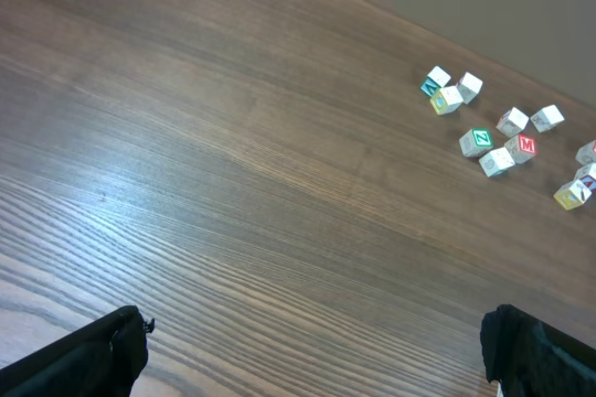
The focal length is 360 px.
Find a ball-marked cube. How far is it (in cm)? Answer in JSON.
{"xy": [511, 126], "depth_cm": 55.3}
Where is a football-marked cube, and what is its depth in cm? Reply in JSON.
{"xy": [475, 142], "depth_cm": 51.3}
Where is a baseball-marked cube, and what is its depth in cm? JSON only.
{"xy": [595, 153], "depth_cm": 56.4}
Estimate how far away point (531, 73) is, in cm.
63.9
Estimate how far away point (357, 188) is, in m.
0.47
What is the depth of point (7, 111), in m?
0.40
